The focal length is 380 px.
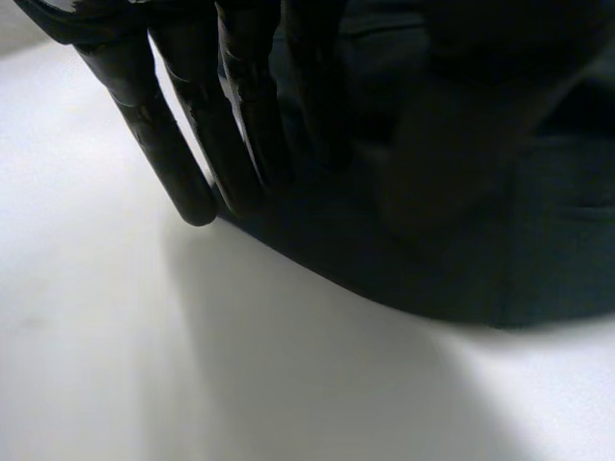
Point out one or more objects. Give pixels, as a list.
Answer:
- shorts [538,250]

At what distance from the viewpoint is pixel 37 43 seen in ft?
1.868
